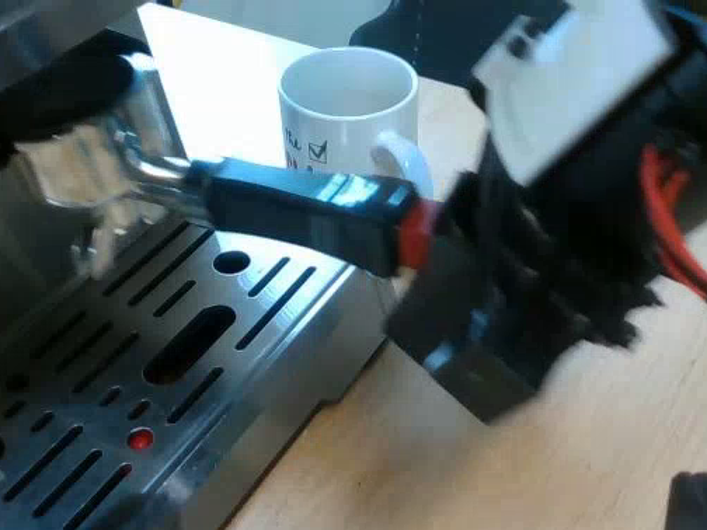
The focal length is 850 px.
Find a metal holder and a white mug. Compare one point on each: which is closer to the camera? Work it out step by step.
Metal holder: pixel (80, 161), depth ≈ 29.8 cm
White mug: pixel (347, 104), depth ≈ 53.3 cm
Comparison: 29.8 < 53.3
Answer: metal holder
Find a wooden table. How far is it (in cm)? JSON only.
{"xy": [501, 519], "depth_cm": 39.7}
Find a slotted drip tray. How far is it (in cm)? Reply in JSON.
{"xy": [150, 393], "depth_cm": 37.4}
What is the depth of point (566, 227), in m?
0.219
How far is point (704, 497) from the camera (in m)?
0.104
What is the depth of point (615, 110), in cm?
19.9
